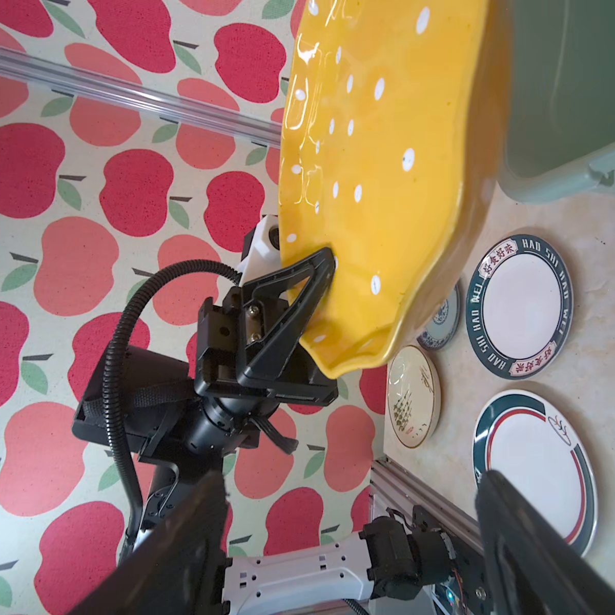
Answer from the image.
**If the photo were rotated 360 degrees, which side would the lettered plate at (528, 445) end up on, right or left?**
right

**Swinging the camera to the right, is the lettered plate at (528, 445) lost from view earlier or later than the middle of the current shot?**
later

